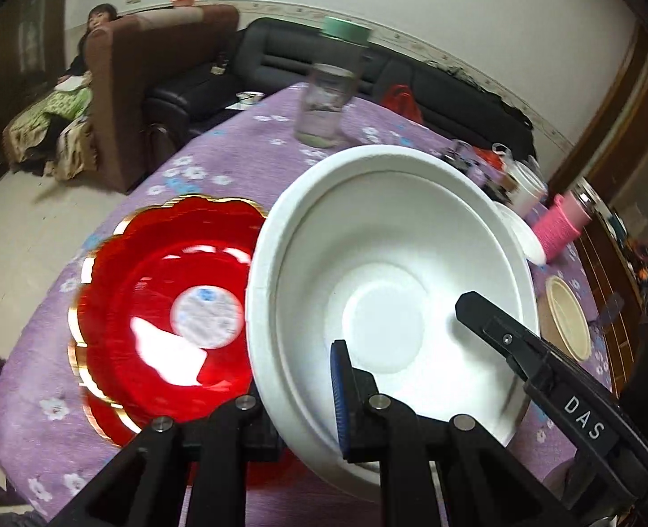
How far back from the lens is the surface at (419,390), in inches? 5.2 inches
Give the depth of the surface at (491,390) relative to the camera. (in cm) 11.5 centimeters
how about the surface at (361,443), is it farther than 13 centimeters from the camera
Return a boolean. False
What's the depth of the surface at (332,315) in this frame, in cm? 13.4 centimeters
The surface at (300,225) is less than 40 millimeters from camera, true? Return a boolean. False
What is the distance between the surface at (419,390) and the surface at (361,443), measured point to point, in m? 0.085 meters
